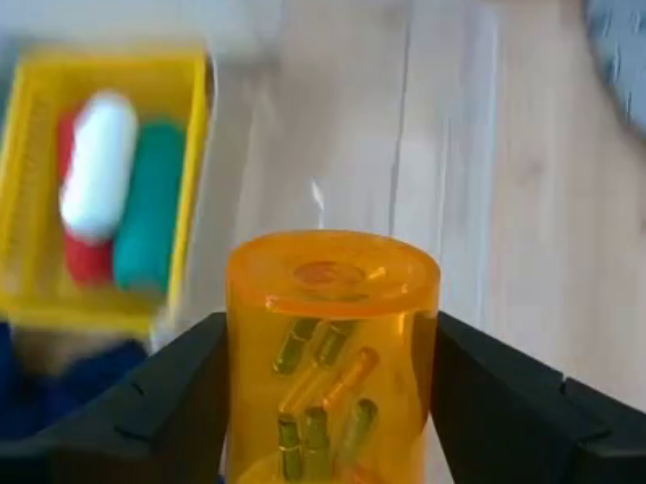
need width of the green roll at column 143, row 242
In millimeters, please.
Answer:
27
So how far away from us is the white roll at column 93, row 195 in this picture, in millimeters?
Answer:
268
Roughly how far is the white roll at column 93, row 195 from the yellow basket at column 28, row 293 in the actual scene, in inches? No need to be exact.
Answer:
3
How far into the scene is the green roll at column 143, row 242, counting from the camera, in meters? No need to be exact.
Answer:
0.27
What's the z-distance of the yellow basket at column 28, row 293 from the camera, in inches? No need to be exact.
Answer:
12
